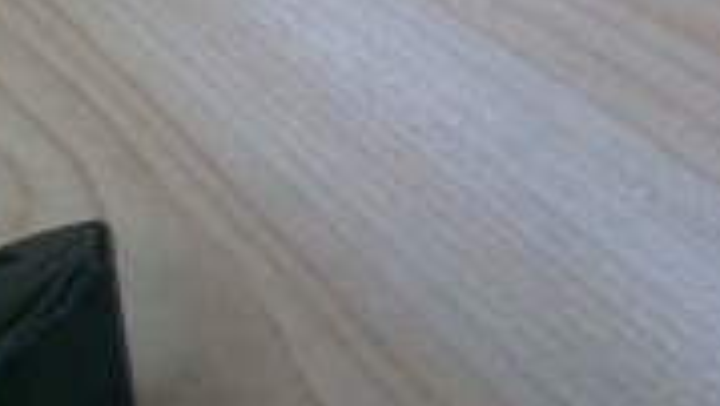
How do the point at <520, 331> and the point at <82, 102> compare, which is closer to the camera? Return JSON. Answer: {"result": "point at <520, 331>"}
What depth does the camera see the point at <259, 211> at in mm? A rough figure will do. Return JSON. Answer: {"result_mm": 110}
Give the 3D distance separating the point at <82, 102> and the point at <323, 78>. Use mm. A rough figure will do. Return JSON. Answer: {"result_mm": 32}
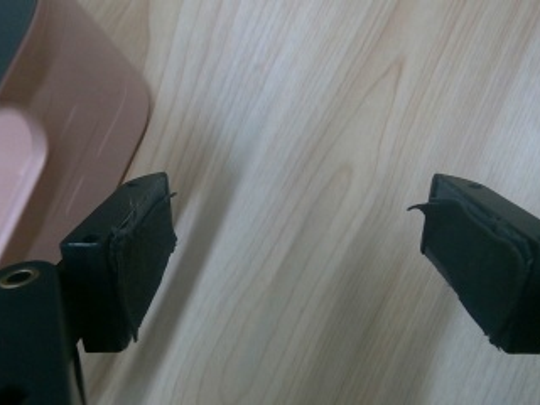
What depth does the camera see the point at <348, 358> at in mm? A rough figure will do. Return JSON. Answer: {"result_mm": 136}
Give the 3D distance separating the point at <480, 85> and the point at <233, 154>. Use mm. A rough figure will do. Return JSON. Answer: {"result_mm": 103}
